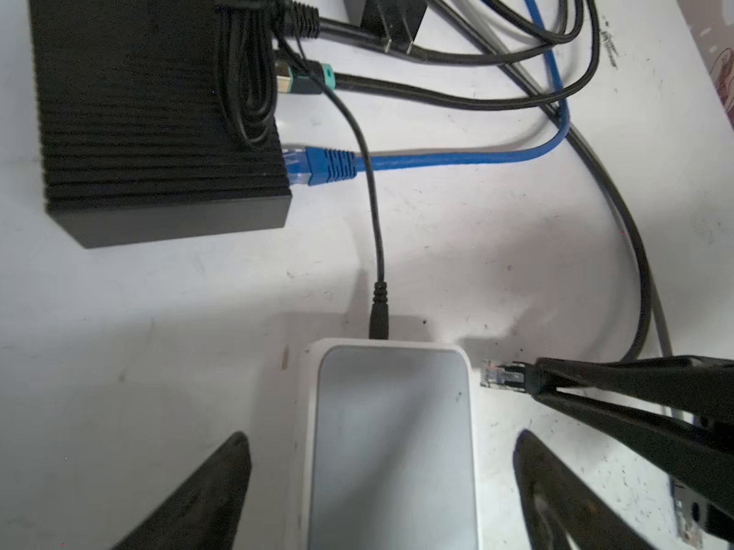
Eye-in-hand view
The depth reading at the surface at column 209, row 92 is 109 mm.
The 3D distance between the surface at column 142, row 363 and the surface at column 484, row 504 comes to 154 mm.
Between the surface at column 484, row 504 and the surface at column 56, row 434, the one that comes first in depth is the surface at column 56, row 434.
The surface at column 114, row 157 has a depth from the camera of 94 mm.
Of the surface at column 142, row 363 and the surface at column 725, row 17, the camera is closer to the surface at column 142, row 363.
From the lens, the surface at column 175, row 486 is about 104 mm away.
